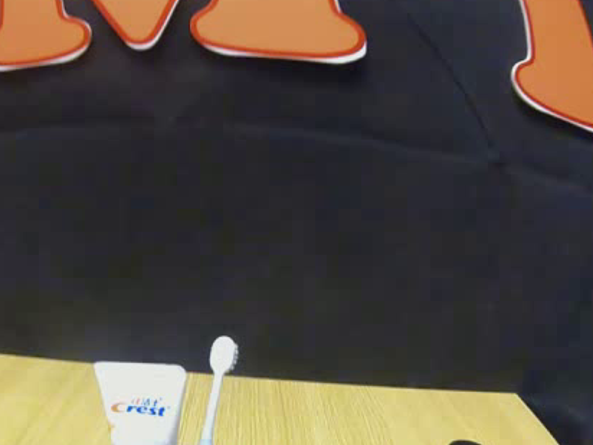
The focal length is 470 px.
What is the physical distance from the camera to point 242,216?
1.451ft

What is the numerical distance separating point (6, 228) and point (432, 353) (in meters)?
0.499

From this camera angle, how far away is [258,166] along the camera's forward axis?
42.9 centimetres

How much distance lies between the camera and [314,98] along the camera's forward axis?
415mm

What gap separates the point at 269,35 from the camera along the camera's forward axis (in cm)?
39.4

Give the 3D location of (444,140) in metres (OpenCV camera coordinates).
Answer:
(0.150, -0.097, 0.434)

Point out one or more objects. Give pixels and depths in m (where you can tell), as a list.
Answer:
- white toothpaste tube (140,435): 0.166 m
- white toothbrush (206,429)

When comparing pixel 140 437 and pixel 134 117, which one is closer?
pixel 140 437

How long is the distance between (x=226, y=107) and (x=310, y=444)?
0.351m

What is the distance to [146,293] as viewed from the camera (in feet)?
1.500

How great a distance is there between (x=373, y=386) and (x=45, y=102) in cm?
49.3

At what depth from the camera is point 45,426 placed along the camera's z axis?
332mm

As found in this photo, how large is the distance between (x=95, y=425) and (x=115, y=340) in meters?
0.135

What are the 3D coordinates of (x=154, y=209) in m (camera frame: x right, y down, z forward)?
(-0.135, -0.016, 0.432)

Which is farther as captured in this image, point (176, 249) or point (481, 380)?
point (481, 380)

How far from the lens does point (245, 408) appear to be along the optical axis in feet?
1.406

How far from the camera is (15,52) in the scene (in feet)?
1.212

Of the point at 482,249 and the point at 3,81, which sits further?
the point at 482,249
